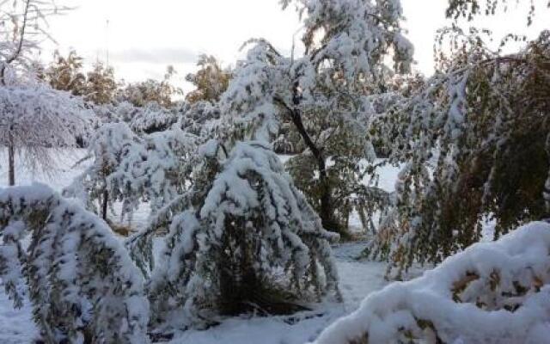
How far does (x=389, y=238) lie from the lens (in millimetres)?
5848

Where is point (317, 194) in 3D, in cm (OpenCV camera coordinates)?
(68, 36, 922)

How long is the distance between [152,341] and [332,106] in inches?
203

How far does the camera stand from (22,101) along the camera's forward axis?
8.29 metres

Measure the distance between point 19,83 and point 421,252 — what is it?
7.23m

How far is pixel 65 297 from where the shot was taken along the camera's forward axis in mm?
2541

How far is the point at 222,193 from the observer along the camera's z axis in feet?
16.3

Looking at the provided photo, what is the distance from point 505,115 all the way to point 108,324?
3.42 m

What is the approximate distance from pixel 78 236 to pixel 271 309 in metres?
2.85

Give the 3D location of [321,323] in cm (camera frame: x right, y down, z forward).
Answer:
(40, 128, 488)

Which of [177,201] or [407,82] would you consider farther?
[407,82]

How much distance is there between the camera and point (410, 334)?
58.9 inches

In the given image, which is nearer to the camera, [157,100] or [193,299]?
[193,299]

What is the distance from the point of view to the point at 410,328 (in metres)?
1.48

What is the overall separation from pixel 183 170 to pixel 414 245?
8.33 ft

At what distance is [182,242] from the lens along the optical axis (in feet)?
16.0

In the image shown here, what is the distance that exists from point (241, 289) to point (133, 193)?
4.10 meters

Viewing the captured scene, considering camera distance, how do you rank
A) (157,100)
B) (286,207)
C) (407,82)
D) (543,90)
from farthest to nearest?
1. (157,100)
2. (407,82)
3. (286,207)
4. (543,90)

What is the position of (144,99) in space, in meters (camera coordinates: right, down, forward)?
(-6.60, -3.68, 29.22)

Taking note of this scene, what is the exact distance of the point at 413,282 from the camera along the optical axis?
1587mm

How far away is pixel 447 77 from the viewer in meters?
5.02

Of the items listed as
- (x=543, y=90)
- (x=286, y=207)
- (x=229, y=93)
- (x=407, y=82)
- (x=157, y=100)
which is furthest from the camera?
(x=157, y=100)
